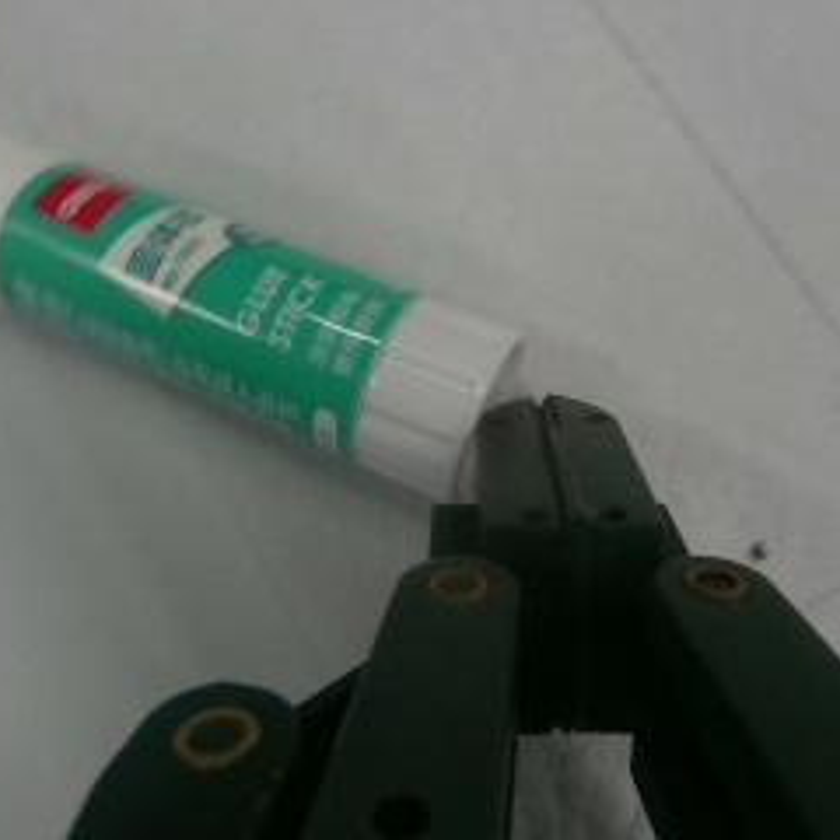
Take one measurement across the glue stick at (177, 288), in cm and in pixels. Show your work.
Physical size ≈ 2.4 cm
Opposite edges: (147, 366), (208, 213)
Size in the image = √((208 - 147)² + (366 - 213)²) = 165 px
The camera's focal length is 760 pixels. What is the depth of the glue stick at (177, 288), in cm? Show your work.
Depth = focal length × physical size / size in the image = 760 × 2.4 / 165 = 11.1 cm
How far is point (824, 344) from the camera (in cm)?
11.2
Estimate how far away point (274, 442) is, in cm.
12.1
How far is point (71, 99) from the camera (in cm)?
13.4
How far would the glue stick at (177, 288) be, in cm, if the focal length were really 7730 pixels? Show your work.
Depth = focal length × physical size / size in the image = 7730 × 2.4 / 165 = 112.4 cm
